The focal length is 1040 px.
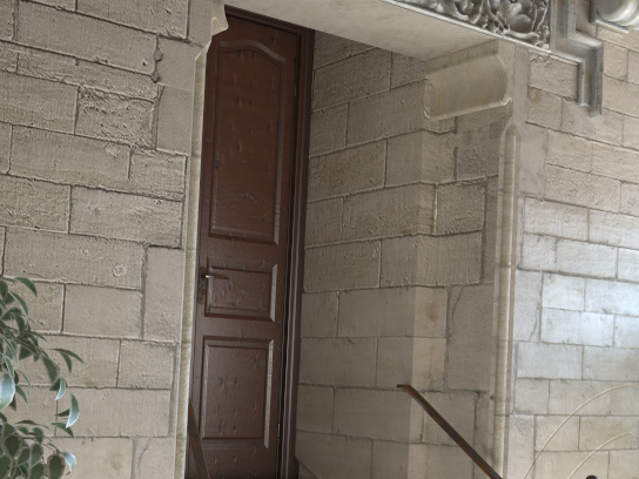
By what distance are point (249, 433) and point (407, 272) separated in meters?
1.04

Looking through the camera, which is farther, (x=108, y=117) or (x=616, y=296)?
(x=616, y=296)

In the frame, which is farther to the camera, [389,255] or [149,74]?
[389,255]

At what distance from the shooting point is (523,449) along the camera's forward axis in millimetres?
3792

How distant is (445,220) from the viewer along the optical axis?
4.09m

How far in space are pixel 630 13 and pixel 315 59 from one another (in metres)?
1.41

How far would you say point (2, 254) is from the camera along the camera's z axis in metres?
2.71

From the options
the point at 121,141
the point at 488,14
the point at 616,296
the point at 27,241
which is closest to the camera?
the point at 27,241

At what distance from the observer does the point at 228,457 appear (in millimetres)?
4420

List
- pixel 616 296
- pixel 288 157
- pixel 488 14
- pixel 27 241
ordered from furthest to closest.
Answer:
pixel 288 157
pixel 616 296
pixel 488 14
pixel 27 241

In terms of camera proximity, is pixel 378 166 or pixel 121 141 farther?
pixel 378 166

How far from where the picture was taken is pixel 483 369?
12.5 feet

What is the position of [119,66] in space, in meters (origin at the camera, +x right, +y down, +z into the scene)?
(-0.56, -0.48, 2.95)

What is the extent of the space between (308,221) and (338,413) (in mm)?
895

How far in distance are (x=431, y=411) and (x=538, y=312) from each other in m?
0.55

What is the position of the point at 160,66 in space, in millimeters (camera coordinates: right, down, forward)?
(-454, -491, 3025)

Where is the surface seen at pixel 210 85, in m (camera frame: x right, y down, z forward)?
(-0.46, -0.65, 4.51)

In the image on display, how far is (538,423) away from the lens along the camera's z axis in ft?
12.6

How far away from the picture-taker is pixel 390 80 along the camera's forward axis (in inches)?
170

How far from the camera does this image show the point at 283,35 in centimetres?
475

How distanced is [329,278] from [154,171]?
1.66 m

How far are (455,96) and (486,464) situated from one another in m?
1.41

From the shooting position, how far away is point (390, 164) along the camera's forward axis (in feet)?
14.0
